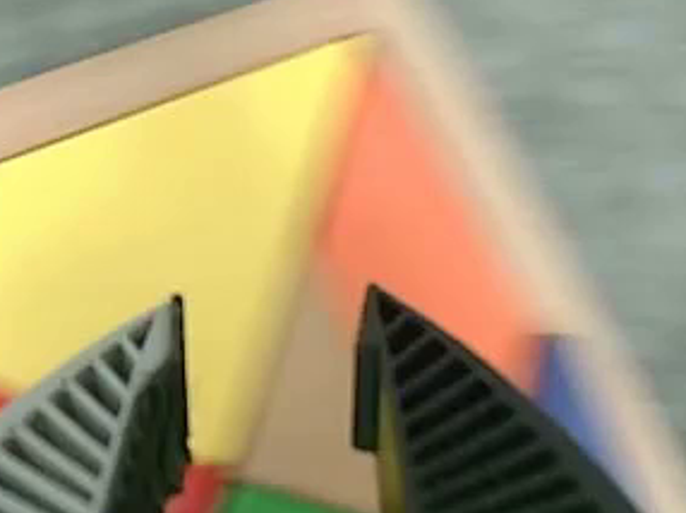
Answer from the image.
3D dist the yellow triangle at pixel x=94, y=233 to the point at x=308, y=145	3 centimetres.
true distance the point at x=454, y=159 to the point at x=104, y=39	6 centimetres.
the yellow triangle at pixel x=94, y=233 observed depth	15 centimetres.
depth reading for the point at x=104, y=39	17 centimetres.
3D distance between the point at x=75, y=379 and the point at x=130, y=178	5 centimetres.
